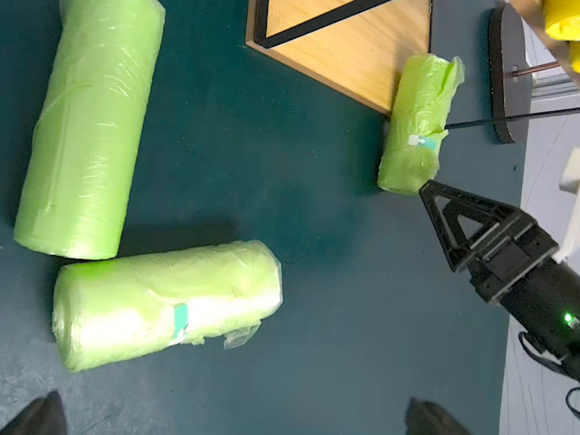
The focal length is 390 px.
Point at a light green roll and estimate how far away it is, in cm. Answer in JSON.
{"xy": [142, 304], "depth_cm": 20.9}
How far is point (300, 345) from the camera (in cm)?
35.1
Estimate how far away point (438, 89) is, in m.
0.40
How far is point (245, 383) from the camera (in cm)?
31.1
